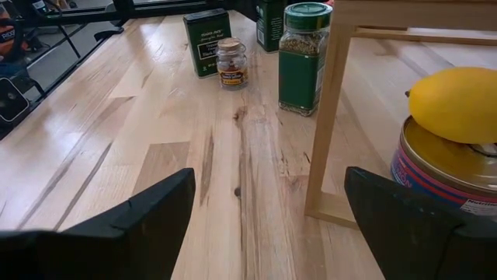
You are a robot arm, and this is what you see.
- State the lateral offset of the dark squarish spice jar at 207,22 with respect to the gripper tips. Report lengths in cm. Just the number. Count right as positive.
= -6.3
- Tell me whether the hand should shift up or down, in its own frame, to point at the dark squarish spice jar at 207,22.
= up
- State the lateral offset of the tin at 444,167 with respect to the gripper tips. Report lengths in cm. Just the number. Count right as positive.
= 12.0
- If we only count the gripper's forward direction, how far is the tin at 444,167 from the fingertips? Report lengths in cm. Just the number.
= 5.3
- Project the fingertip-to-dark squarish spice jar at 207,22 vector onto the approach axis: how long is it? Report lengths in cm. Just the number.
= 26.7
